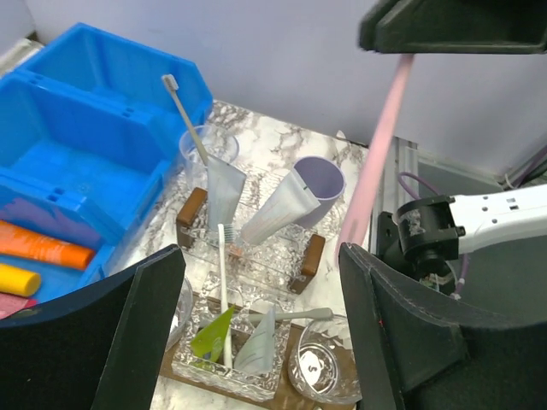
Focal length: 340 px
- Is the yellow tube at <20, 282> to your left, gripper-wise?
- Yes
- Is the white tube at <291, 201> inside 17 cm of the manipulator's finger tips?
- No
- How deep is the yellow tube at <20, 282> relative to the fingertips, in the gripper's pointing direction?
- 0.103 m.
